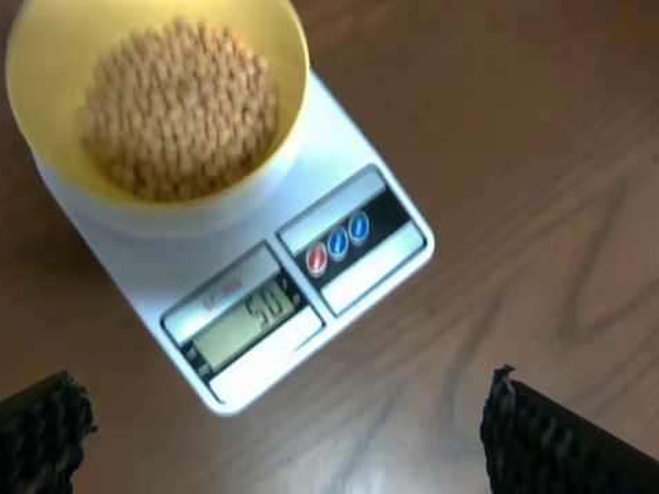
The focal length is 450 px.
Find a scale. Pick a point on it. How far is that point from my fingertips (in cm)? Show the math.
Where the fingertips would meet: at (286, 405), depth: about 9.5 cm
Scale: at (122, 269), depth: about 22.3 cm
Ahead = object depth - fingertip depth = 22.3 - 9.5 = 12.8 cm
Right of the fingertips: about -8.3 cm
Down from the fingertips: about -2.3 cm
Total distance = sqrt(ahead^2 + right^2 + down^2) = sqrt(12.8^2 + (-8.3)^2 + (-2.3)^2) = 15.4 cm
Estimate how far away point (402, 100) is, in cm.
27.7
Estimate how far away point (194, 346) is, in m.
0.223
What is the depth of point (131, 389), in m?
0.235
